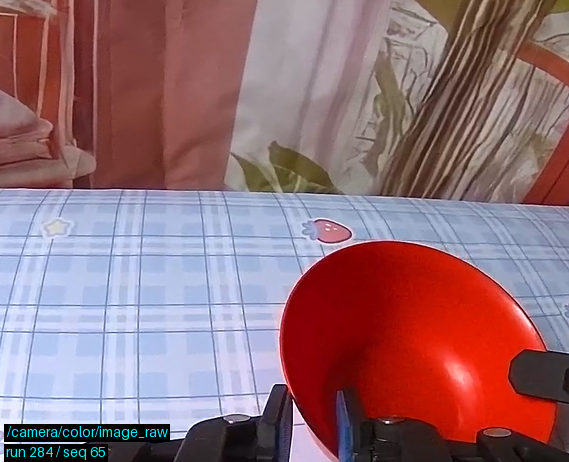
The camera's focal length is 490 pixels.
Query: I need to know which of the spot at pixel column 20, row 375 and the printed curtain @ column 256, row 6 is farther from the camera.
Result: the printed curtain @ column 256, row 6
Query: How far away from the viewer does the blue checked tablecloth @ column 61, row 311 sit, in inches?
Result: 8.3 inches
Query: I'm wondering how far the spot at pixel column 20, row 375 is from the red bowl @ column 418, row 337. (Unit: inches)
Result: 7.0 inches
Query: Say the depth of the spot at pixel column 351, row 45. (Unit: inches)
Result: 13.1 inches
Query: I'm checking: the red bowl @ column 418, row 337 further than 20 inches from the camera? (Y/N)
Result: N
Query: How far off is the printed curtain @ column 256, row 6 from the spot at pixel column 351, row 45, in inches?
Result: 2.9 inches
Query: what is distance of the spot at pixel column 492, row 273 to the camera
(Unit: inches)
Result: 11.6 inches
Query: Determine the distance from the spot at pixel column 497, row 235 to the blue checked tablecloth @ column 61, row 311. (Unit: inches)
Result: 11.3 inches
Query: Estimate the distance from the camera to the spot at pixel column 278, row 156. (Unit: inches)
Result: 15.6 inches
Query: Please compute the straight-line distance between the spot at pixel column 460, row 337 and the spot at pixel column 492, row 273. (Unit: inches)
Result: 4.4 inches
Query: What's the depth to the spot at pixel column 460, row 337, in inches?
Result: 7.9 inches
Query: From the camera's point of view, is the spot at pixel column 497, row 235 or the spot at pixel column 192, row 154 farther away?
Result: the spot at pixel column 192, row 154
